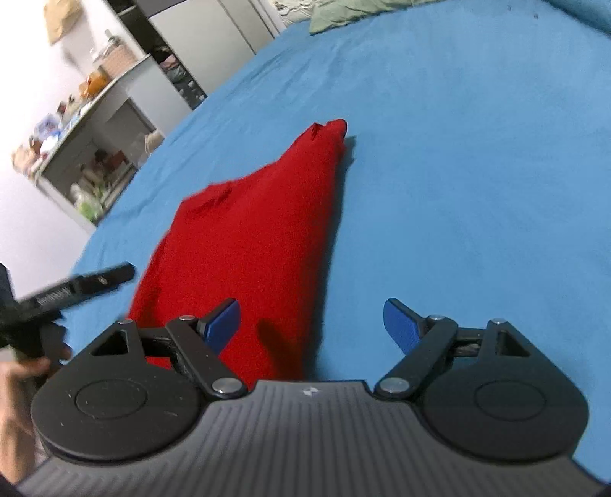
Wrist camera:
Prompt: Who's farther from the camera here, pixel (133, 231) or pixel (399, 97)?
(1) pixel (133, 231)
(2) pixel (399, 97)
Response: 1

Prompt: Which object lies further away from the lens, pixel (319, 334) or pixel (88, 135)?
(1) pixel (319, 334)
(2) pixel (88, 135)
Response: 2

Prompt: is pixel (110, 164) closer than 20 inches to the camera
(1) No
(2) Yes
Response: 1

Prompt: Determine whether pixel (385, 262) or pixel (151, 188) is closer to the camera.
(1) pixel (385, 262)
(2) pixel (151, 188)
Response: 1

